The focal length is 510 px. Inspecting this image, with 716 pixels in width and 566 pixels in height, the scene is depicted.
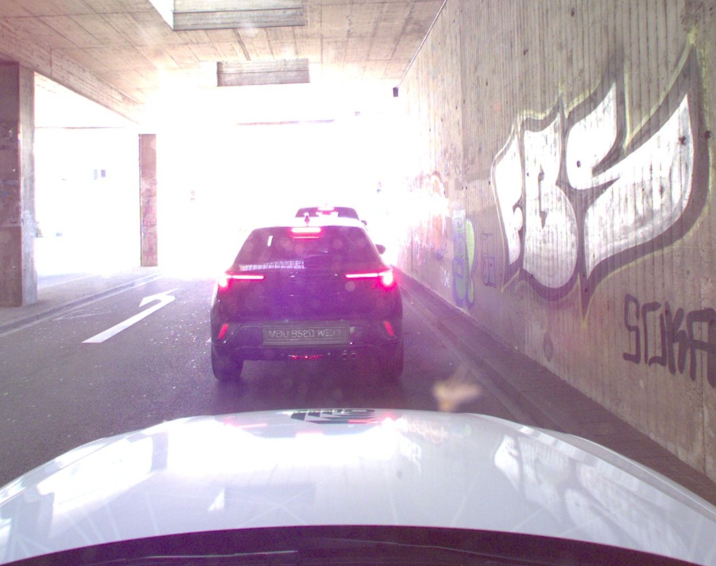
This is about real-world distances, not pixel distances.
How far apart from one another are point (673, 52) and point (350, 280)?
111 inches

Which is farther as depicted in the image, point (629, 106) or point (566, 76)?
point (566, 76)

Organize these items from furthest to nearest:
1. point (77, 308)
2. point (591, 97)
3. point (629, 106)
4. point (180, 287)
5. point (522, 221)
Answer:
point (180, 287) > point (77, 308) > point (522, 221) > point (591, 97) > point (629, 106)

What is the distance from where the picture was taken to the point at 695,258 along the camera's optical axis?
9.68ft

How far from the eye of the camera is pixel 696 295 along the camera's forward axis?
2.98 m

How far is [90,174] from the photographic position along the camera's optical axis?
45.5 m

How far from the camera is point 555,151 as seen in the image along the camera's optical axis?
14.9ft

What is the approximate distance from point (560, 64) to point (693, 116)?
69.2 inches

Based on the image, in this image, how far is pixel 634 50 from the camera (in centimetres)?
329

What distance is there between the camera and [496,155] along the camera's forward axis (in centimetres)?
592

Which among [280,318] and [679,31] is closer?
[679,31]

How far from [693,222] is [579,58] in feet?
5.75

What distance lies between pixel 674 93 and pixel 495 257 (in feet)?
11.1

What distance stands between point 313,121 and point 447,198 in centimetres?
1008

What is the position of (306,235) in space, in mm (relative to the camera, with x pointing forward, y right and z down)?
(4896, -512, -468)

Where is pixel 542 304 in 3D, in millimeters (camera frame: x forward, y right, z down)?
(5060, 1728, 166)

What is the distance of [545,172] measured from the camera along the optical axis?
472 cm

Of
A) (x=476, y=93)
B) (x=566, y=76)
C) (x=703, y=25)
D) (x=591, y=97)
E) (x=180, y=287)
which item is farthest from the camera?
(x=180, y=287)

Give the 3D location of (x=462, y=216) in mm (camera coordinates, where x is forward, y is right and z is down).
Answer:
(7567, 1519, -1000)

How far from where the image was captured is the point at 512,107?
210 inches

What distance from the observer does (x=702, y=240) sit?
290 cm

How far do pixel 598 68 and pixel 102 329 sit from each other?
21.8 ft

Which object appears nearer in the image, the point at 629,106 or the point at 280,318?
the point at 629,106
